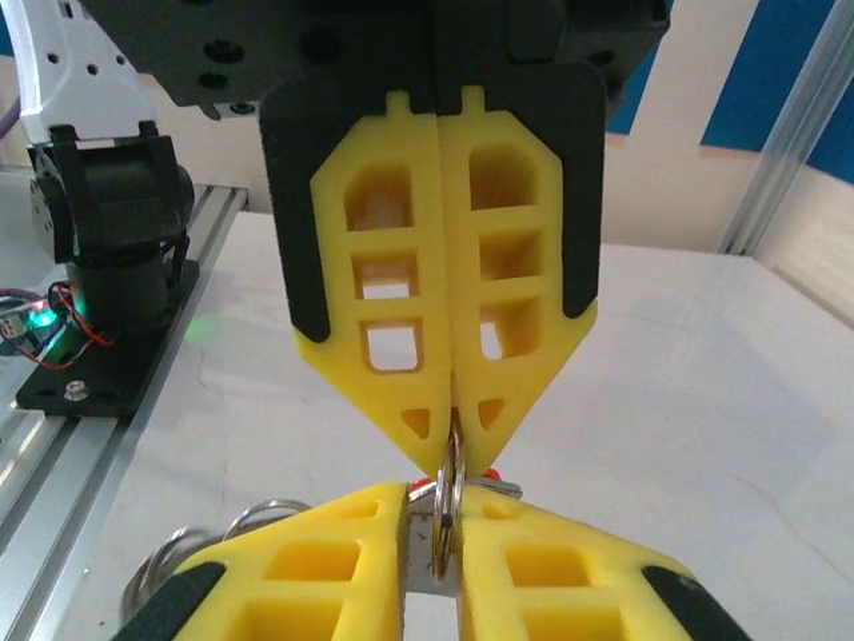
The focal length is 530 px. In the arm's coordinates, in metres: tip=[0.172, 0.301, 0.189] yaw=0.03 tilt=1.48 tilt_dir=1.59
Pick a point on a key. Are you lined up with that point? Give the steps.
Key: pixel (424, 550)
Spot straight below the gripper: (431, 508)
Offset right in the picture ≈ 0.001 m
Offset up in the picture ≈ -0.002 m
Picture right, in the arm's axes = (cos(yaw), sin(yaw)) = (cos(0.03), sin(0.03)) = (1.000, 0.030)
Picture up, in the arm's axes = (-sin(yaw), cos(yaw)) = (-0.030, 1.000)
Move = offset right × picture right + offset up × picture up = 0.001 × (1.000, 0.030) + (-0.002) × (-0.030, 1.000) = (0.001, -0.002) m
New position = tip + move = (0.172, 0.301) + (0.001, -0.002) = (0.173, 0.299) m
Length of the move = √(0.001² + (-0.002)²) = 0.002 m
Lined up (within 0.02 m)? 0.002 < 0.02, so yes
